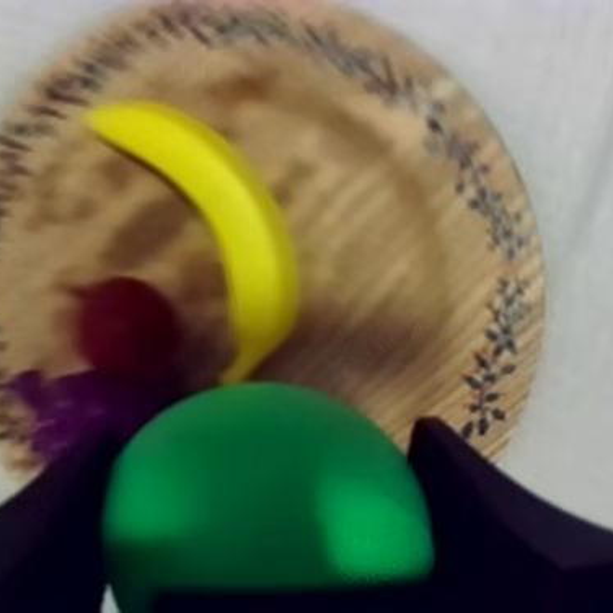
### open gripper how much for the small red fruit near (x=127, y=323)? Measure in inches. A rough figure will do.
roughly 2 inches

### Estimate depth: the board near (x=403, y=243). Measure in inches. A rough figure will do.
roughly 12 inches

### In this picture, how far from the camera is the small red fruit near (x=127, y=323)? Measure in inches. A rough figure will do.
roughly 12 inches

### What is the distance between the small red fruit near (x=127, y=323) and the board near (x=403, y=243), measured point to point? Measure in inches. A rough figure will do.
roughly 6 inches

